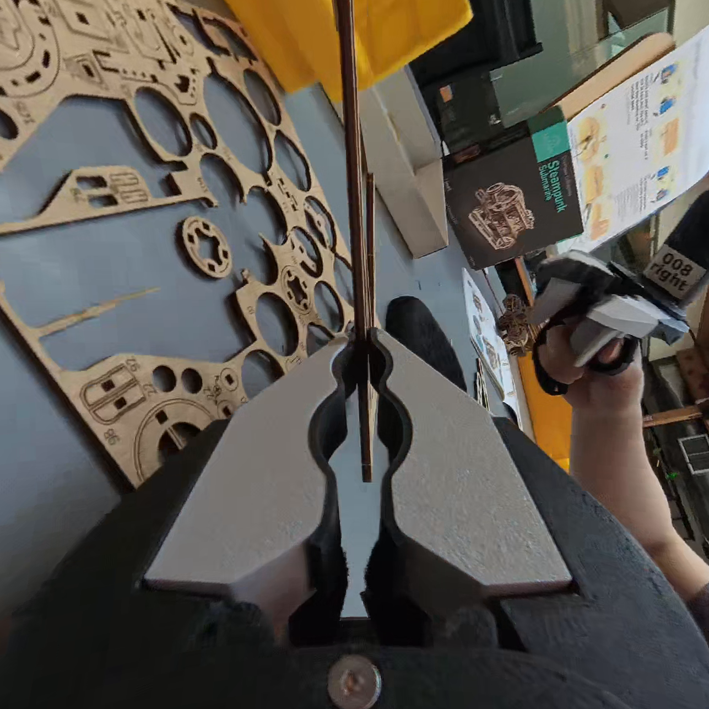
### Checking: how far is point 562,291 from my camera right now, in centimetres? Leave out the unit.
32.4

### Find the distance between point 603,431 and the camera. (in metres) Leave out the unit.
0.415

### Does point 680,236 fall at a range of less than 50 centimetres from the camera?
Yes.

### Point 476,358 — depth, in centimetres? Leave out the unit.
56.1

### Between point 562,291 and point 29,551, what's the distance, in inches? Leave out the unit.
13.1

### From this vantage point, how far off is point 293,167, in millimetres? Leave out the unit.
239

